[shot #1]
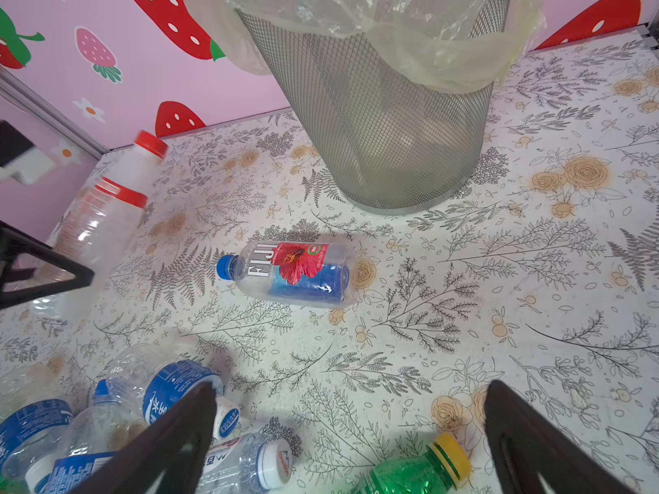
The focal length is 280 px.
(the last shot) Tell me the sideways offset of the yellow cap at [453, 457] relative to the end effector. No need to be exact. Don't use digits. Right by eight centimetres.
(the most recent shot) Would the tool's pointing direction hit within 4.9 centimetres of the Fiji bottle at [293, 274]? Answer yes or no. No.
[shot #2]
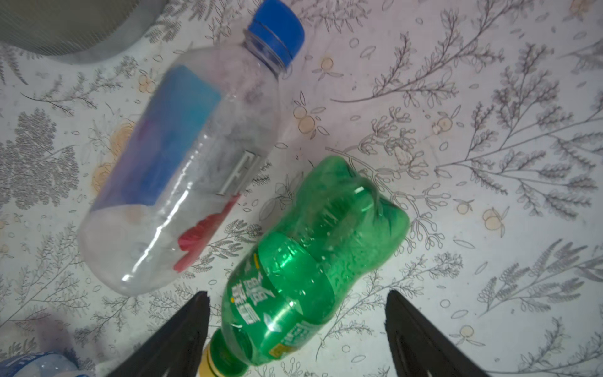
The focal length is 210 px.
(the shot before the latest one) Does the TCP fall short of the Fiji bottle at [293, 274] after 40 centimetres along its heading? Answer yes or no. No.
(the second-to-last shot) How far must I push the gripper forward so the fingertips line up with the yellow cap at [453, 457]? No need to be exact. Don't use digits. Six centimetres.
